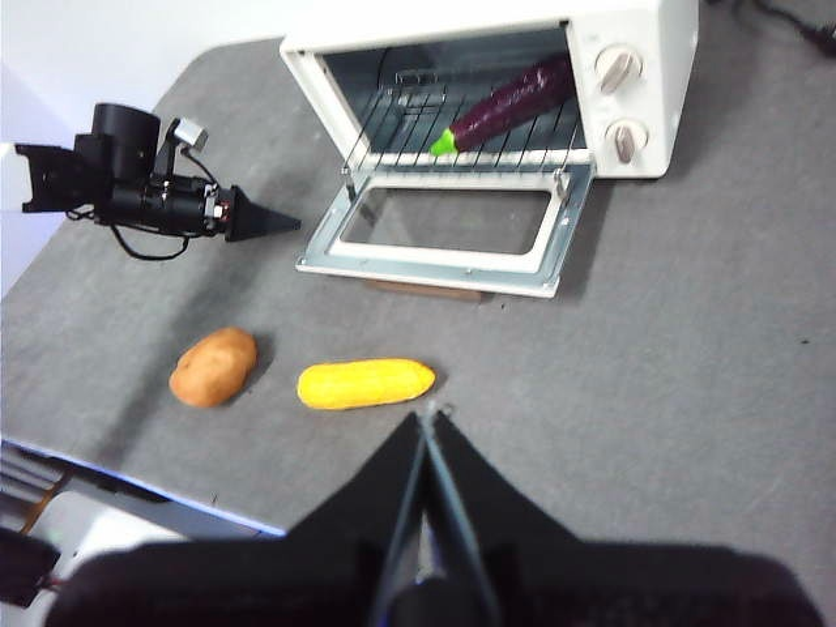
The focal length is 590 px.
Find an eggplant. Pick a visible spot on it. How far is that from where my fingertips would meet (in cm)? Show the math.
Where the fingertips would meet: at (428, 425), depth: about 13.4 cm
Eggplant: at (544, 85), depth: about 54.5 cm
Forward = object depth - fingertip depth = 54.5 - 13.4 = 41.1 cm
Right of the fingertips: about 10.7 cm
Down from the fingertips: about -23.5 cm
Total distance = sqrt(forward^2 + right^2 + down^2) = sqrt(41.1^2 + 10.7^2 + (-23.5)^2) = 48.5 cm
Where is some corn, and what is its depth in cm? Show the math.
Position in the image: (370, 382)
Opposite edges: (296, 389), (434, 378)
Apparent span = sqrt((434 - 296)^2 + (389 - 378)^2) = 138 px
Physical span: about 13.3 cm
Distance from the camera = focal length * physical span / apparent span = 590 * 13.3 / 138 = 56.9 cm
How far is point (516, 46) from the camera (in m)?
0.645
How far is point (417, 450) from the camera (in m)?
0.109
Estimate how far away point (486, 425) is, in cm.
50.9
